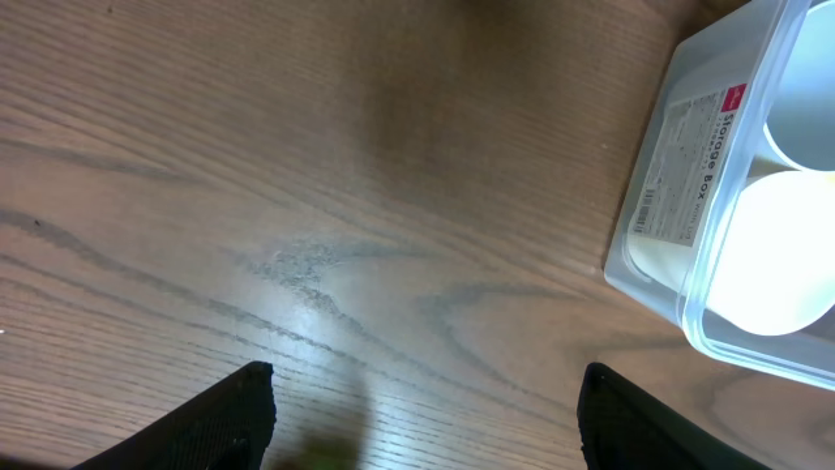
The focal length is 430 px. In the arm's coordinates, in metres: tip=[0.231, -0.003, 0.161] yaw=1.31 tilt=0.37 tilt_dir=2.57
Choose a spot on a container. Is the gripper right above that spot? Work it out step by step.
Container: at (702, 139)
Spot straight below the gripper: (391, 262)
Offset right in the image ≈ 0.146 m
Offset up in the image ≈ 0.071 m
Image right, in the arm's axes = (cos(yaw), sin(yaw)) = (cos(1.31), sin(1.31)) = (0.258, 0.966)
Image up, in the arm's axes = (-sin(yaw), cos(yaw)) = (-0.966, 0.258)
Move = offset right * image right + offset up * image up = 0.146 * (0.258, 0.966) + 0.071 * (-0.966, 0.258) = (-0.031, 0.159) m
Goal = tip + move = (0.231, -0.003) + (-0.031, 0.159) = (0.200, 0.156) m
Distance to move = sqrt((-0.031)^2 + 0.159^2) = 0.162 m
Lined up (within 0.02 m)? 0.162 >= 0.02, so no
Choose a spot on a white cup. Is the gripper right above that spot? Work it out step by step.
White cup: at (799, 139)
Spot straight below the gripper: (391, 262)
Offset right in the image ≈ 0.201 m
Offset up in the image ≈ 0.073 m
Image right, in the arm's axes = (cos(yaw), sin(yaw)) = (cos(1.31), sin(1.31)) = (0.258, 0.966)
Image up, in the arm's axes = (-sin(yaw), cos(yaw)) = (-0.966, 0.258)
Move = offset right * image right + offset up * image up = 0.201 * (0.258, 0.966) + 0.073 * (-0.966, 0.258) = (-0.019, 0.213) m
Goal = tip + move = (0.231, -0.003) + (-0.019, 0.213) = (0.212, 0.210) m
Distance to move = sqrt((-0.019)^2 + 0.213^2) = 0.214 m
Lined up (within 0.02 m)? 0.214 >= 0.02, so no
